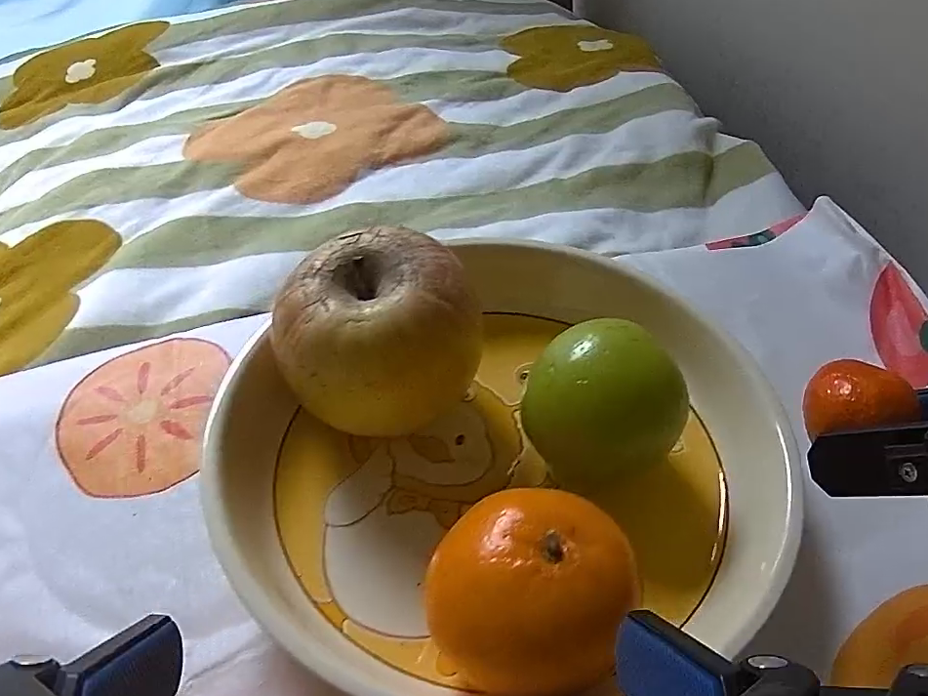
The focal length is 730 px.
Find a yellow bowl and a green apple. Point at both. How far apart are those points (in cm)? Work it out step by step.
Yellow bowl: pixel (774, 464), depth ≈ 22.4 cm
Green apple: pixel (606, 402), depth ≈ 22.1 cm
Gap in the image plane ≈ 6.6 cm
Depth gap = 22.4 − 22.1 = 0.3 cm
Straight-line distance = √(gap in the image plane² + depth gap²) = √(6.6² + 0.3²) = 6.6 cm
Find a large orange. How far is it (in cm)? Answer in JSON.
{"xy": [532, 593], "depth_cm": 17.7}
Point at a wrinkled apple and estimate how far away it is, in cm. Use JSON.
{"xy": [378, 328], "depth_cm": 21.7}
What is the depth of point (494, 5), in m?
1.00
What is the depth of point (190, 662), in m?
0.22
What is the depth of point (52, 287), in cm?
60.7
